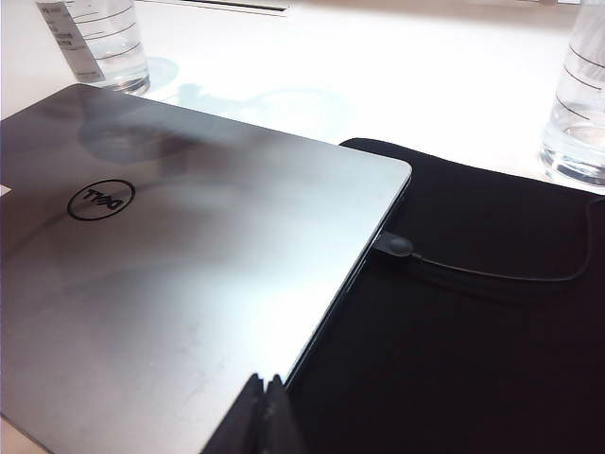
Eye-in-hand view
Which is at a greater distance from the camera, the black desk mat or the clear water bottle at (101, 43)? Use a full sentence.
Looking at the black desk mat and the clear water bottle at (101, 43), the one further back is the clear water bottle.
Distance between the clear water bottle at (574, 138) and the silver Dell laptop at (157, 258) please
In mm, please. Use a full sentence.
The silver Dell laptop at (157, 258) lies at a distance from the clear water bottle at (574, 138) of about 259 millimetres.
